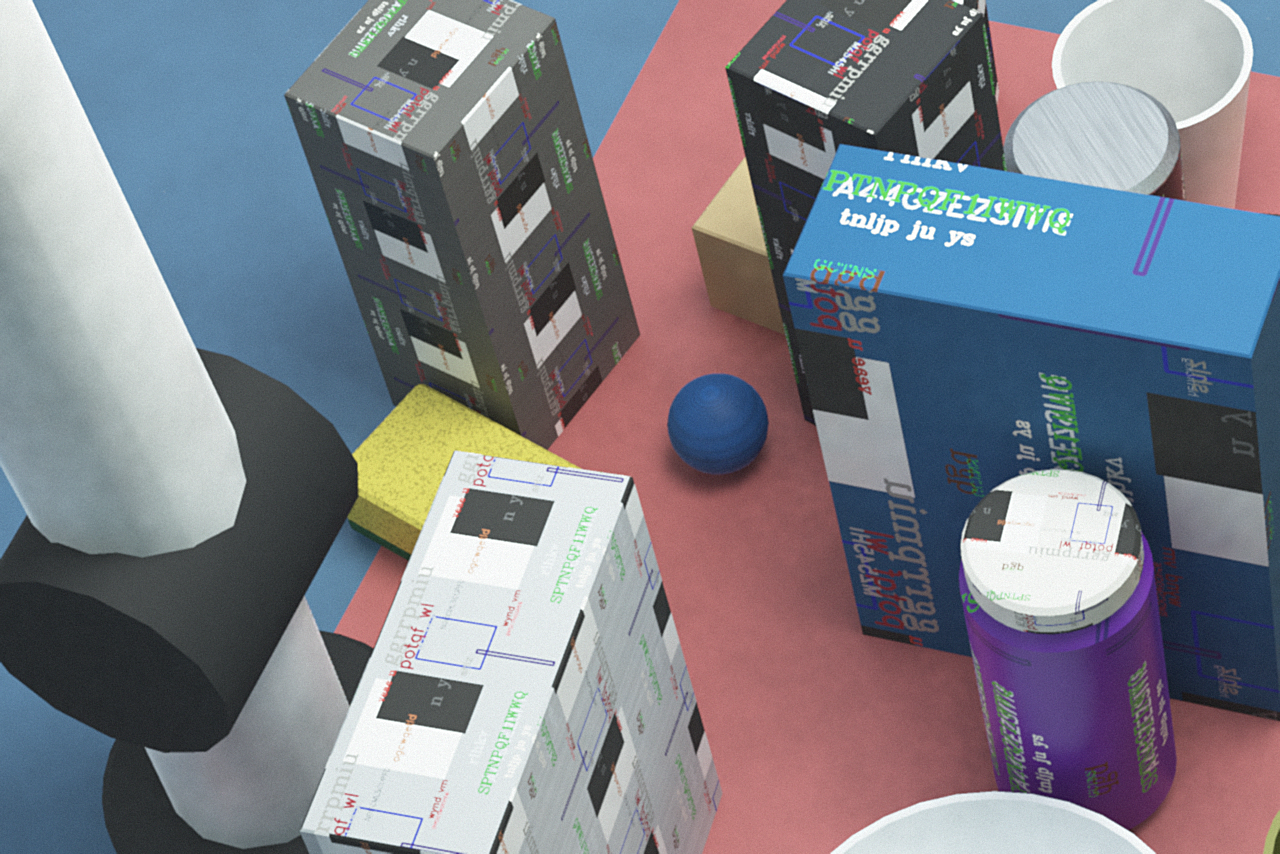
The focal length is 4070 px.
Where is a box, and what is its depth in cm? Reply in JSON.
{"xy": [468, 207], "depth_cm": 151.1}
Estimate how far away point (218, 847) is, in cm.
149.7
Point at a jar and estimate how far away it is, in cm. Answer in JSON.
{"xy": [1069, 645], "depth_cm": 137.6}
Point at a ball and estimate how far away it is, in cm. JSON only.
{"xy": [717, 423], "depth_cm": 157.8}
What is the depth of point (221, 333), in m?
1.70
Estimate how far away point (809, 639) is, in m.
1.55
